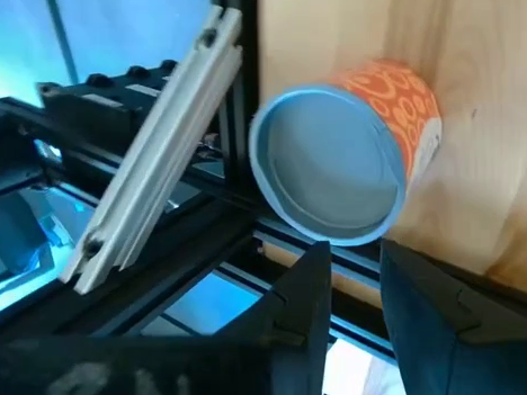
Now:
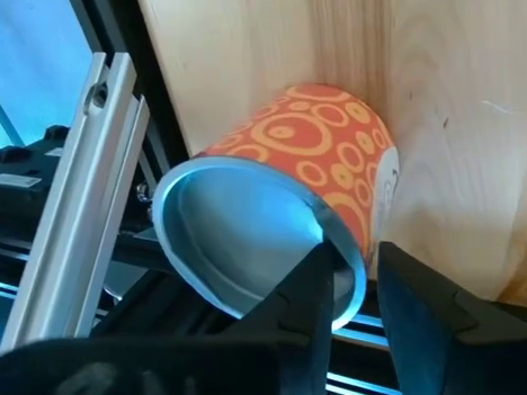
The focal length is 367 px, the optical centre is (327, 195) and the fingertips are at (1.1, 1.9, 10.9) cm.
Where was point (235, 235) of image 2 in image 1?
[309, 158]
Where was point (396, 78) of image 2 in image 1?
[445, 70]
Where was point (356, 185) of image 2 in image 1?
[408, 127]
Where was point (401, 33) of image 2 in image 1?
[456, 36]
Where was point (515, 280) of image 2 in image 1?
[502, 260]
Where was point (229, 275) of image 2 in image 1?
[291, 194]
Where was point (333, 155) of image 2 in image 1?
[396, 102]
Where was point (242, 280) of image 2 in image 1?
[301, 201]
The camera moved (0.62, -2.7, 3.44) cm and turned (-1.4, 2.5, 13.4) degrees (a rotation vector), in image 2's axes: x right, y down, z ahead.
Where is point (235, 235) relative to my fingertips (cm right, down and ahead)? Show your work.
Same point in image 1: (309, 158)
Lens distortion: small
With the camera's turn undone = (309, 158) rotated by (1.4, -2.5, -13.4) degrees = (284, 156)
Shift in y = 156 − 235 = -79 px
Pixels from centre = 156 − 195 = -39 px
Depth = (focal length × move down − pixels from centre × move ahead) ÷ shift = (367 × (-2.7) − (-39) × 3.44) ÷ (-79) = (-990.9 − (-134.16)) ÷ (-79) = -856.74 ÷ (-79) = 10.8 cm
Right of the camera = (x − centre x) × depth ÷ focal length = (235 − 327) × 10.8 ÷ 367 = -2.7 cm
Down from the camera = (y − centre y) × depth ÷ focal length = (235 − 195) × 10.8 ÷ 367 = 1.2 cm
Offset = (right, down, depth) − fingertips = (-2.7, 1.2, 10.8) − (1.1, 1.9, 10.9) = (-3.8, -0.7, -0.1) cm
Between the fingers? maybe
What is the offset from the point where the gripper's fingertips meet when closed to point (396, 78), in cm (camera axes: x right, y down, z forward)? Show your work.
Same point in image 1: (445, 70)
Lens distortion: small
With the camera's turn undone = (445, 70) rotated by (1.4, -2.5, -13.4) degrees = (396, 39)
Shift in y = 39 − 78 = -39 px
Pixels from centre = 39 − 195 = -156 px
Depth = (focal length × move down − pixels from centre × move ahead) ÷ shift = (367 × (-2.7) − (-156) × 3.44) ÷ (-39) = (-990.9 − (-536.64)) ÷ (-39) = -454.26 ÷ (-39) = 11.6 cm
Right of the camera = (x − centre x) × depth ÷ focal length = (396 − 327) × 11.6 ÷ 367 = 2.2 cm
Down from the camera = (y − centre y) × depth ÷ focal length = (78 − 195) × 11.6 ÷ 367 = -3.7 cm
Offset = (right, down, depth) − fingertips = (2.2, -3.7, 11.6) − (1.1, 1.9, 10.9) = (1.1, -5.6, 0.7) cm
Between the fingers? no
